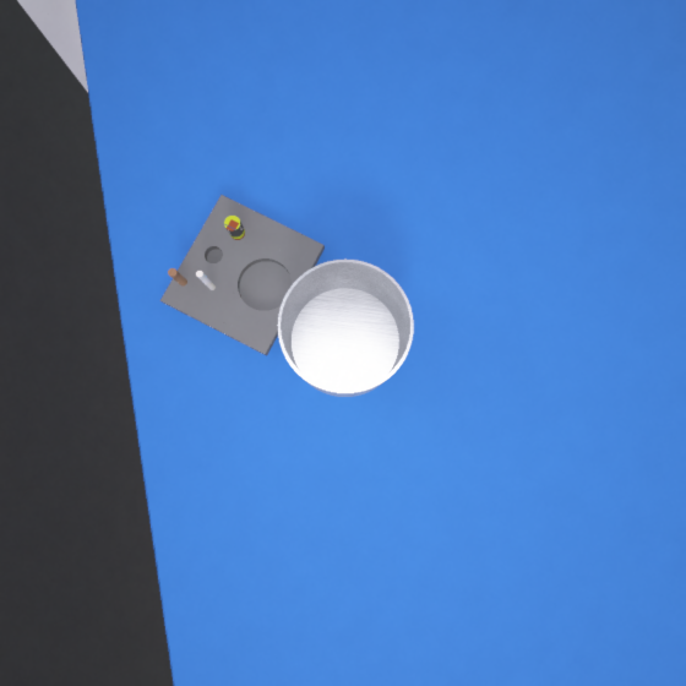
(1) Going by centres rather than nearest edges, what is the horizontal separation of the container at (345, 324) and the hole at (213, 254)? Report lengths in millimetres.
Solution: 141 mm.
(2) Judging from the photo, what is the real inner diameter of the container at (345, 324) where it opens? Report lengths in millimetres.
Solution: 98 mm.
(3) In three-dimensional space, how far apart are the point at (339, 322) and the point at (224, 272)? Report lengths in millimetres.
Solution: 113 mm.
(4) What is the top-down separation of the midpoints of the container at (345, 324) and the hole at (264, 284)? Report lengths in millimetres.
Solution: 87 mm.
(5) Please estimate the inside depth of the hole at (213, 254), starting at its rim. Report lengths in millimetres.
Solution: 9 mm.
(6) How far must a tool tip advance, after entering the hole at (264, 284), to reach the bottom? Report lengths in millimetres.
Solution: 8 mm.
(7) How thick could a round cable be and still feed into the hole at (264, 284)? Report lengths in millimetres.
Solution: 48 mm.
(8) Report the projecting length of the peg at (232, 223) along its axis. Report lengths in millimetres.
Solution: 23 mm.
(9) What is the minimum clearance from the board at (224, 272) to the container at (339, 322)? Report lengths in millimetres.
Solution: 6 mm.
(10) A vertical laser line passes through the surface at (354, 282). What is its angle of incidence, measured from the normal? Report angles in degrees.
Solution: 89°.
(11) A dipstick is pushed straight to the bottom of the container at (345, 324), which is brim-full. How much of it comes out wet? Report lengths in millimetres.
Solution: 75 mm.
